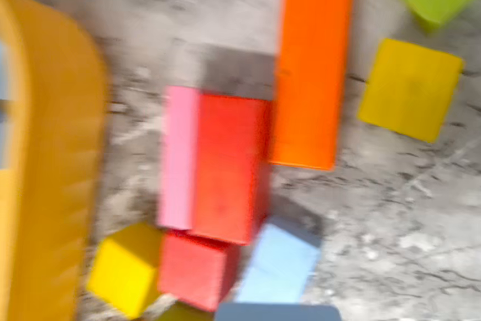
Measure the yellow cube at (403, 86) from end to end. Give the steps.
Physical size ≈ 3.0 cm
Endpoints: (370, 75), (450, 102)
Apparent size = √((450 - 370)² + (102 - 75)²) = 84 px
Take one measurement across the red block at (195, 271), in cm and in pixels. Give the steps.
Physical size ≈ 3.1 cm
Endpoints: (188, 304), (203, 238)
Apparent size = √((203 - 188)² + (304 - 238)²) = 68 px
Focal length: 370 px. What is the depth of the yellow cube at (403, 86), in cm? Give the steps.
Distance from the camera = focal length × physical size / apparent size = 370 × 3.0 / 84 = 13.2 cm
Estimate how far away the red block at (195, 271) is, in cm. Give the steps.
Distance from the camera = focal length × physical size / apparent size = 370 × 3.1 / 68 = 16.9 cm
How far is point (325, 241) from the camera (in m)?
0.183
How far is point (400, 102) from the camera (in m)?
0.139
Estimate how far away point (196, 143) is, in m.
0.164
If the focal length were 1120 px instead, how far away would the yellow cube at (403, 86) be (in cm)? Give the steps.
Distance from the camera = focal length × physical size / apparent size = 1120 × 3.0 / 84 = 40.0 cm
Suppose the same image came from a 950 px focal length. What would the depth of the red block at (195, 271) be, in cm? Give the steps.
Distance from the camera = focal length × physical size / apparent size = 950 × 3.1 / 68 = 43.3 cm
